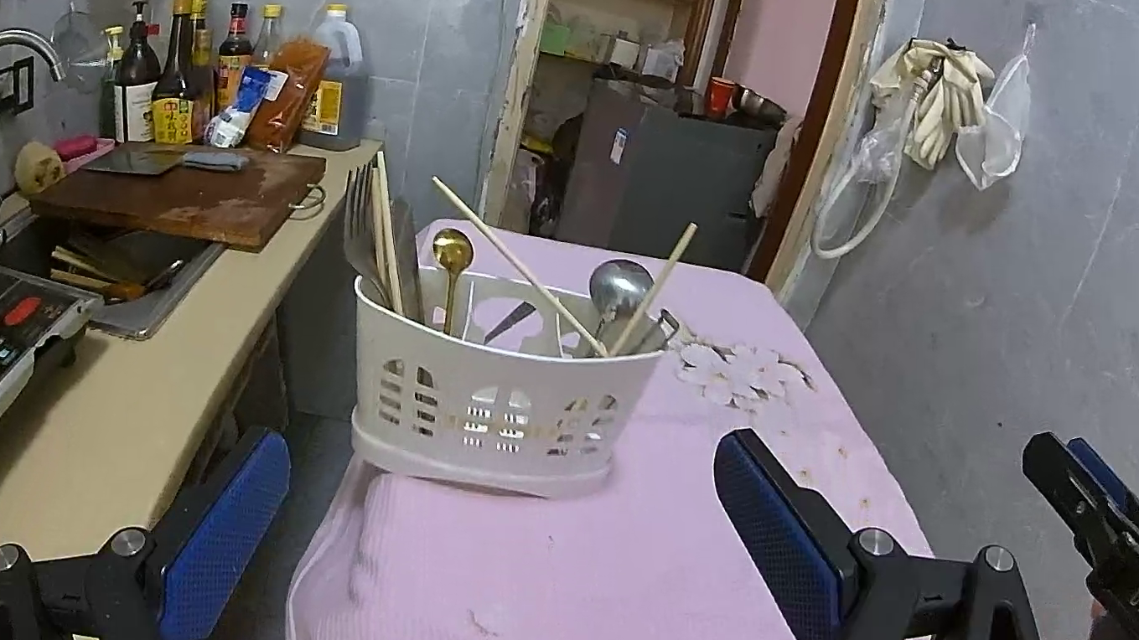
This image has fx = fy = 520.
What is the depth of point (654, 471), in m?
0.37
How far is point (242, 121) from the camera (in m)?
0.73
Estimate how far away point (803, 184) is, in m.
1.03
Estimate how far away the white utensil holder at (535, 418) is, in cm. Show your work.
Actual size ≈ 16.9 cm
Edge pixels: (358, 360), (635, 405)
Apparent size = √((635 - 358)² + (405 - 360)²) = 281 px
Distance from the camera = focal length × actual size / apparent size = 520 × 16.9 / 281 = 31.3 cm
